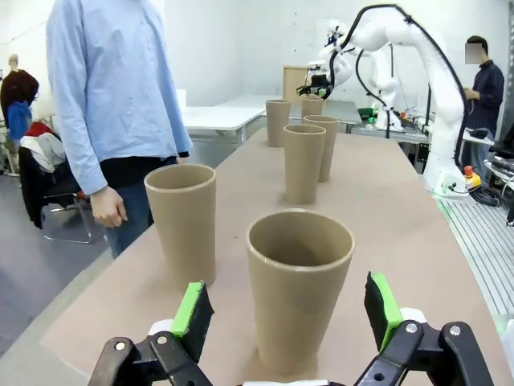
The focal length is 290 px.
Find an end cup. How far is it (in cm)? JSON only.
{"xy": [299, 281], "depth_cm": 19.4}
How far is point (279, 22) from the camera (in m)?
3.114
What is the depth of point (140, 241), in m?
0.484
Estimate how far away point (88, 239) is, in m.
1.982
